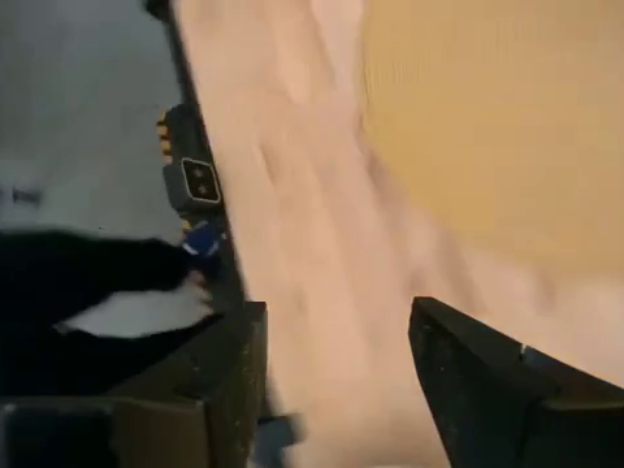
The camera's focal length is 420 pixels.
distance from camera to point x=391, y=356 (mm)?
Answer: 357mm
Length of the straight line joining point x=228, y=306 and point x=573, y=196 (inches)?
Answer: 12.4in
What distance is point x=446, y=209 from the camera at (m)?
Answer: 0.344m
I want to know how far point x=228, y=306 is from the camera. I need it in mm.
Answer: 427mm
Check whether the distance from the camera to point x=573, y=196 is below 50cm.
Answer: Yes
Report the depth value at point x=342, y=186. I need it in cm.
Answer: 38.3cm
